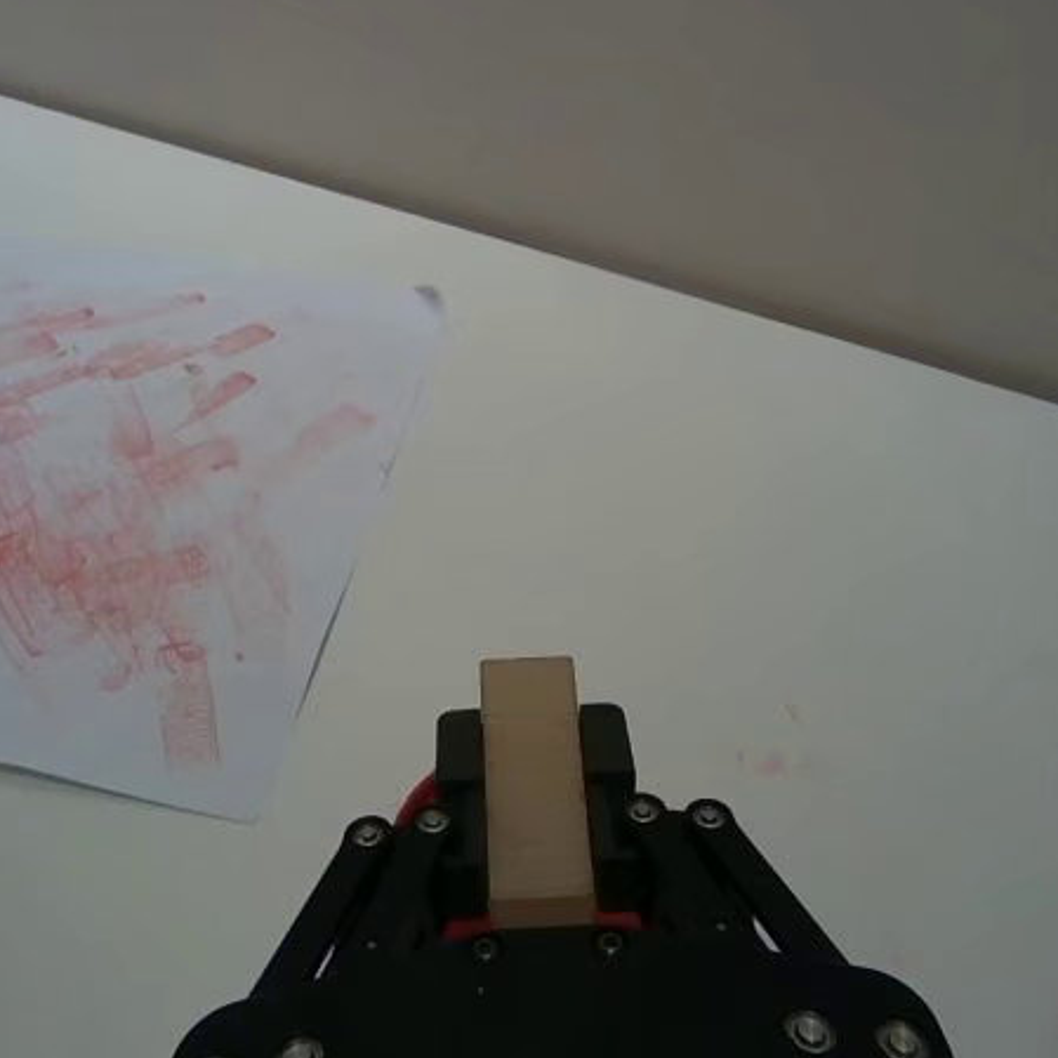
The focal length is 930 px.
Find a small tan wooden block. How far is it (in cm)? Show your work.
Position in the image: (533, 745)
Opposite edges: (485, 795), (582, 790)
Span in pixels = sqrt((582 - 485)**2 + (795 - 790)**2) = 97 px
Physical span ~ 1.6 cm
Depth = focal length * physical span / span in pixels = 930 * 1.6 / 97 = 15.3 cm
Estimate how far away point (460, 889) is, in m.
0.141
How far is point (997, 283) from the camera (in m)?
0.343
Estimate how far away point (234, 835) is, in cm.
21.7
